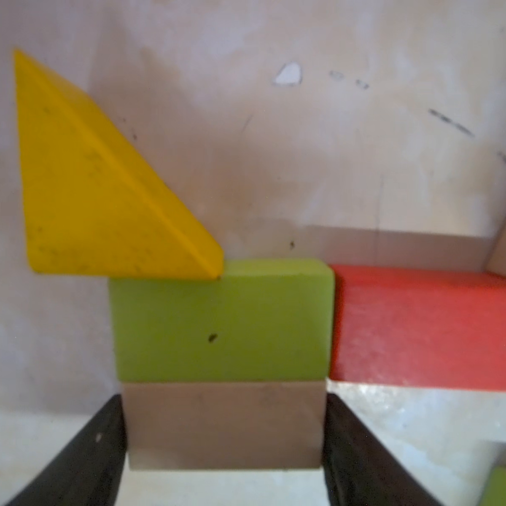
Split the photo with one vertical cut so the red block at (438, 329) and the tan block at (197, 426) land in different parts: is the red block at (438, 329) in the right or left part?
=> Right
Reading the objects left to right like words in a sentence, does the tan block at (197, 426) come after or before the red block at (438, 329)?
=> Before
